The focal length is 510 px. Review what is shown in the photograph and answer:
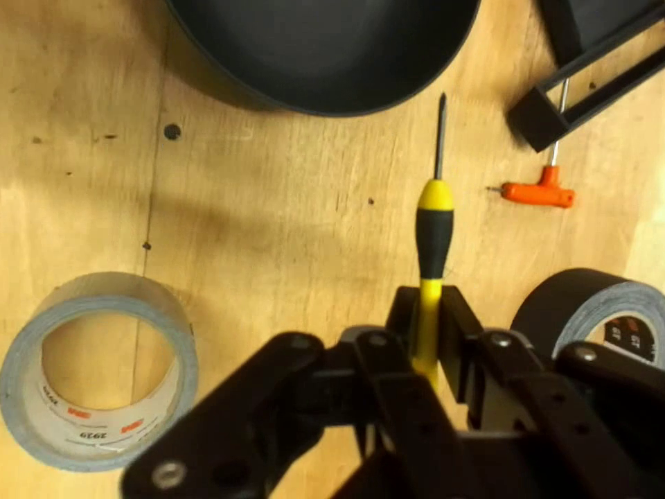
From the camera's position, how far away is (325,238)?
13.43 inches

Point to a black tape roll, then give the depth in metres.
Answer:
(569, 305), 0.371 metres

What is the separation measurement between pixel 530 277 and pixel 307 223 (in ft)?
0.624

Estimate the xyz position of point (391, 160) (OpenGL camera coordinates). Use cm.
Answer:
(4.0, 6.1, -34.6)

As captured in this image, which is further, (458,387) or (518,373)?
(458,387)

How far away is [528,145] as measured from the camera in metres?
0.378

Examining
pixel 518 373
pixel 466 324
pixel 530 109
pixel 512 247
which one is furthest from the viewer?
pixel 512 247

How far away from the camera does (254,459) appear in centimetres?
9.1

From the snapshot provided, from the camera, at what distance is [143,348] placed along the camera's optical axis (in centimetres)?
31.6

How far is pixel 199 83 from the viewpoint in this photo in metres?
0.297

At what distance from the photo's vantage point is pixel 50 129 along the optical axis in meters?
0.277

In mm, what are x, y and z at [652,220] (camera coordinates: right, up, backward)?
(273, 25, -435)

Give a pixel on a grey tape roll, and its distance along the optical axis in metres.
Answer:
[18, 366], 0.249 metres

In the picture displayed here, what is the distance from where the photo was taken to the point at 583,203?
407 millimetres

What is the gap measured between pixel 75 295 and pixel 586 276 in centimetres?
35.4

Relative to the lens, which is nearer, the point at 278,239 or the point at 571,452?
the point at 571,452

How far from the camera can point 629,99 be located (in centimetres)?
40.2

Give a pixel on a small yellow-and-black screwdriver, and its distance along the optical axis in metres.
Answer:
(433, 239), 0.156 metres

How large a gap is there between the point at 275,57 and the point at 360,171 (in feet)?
0.294

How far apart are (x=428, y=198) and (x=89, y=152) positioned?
0.698 feet
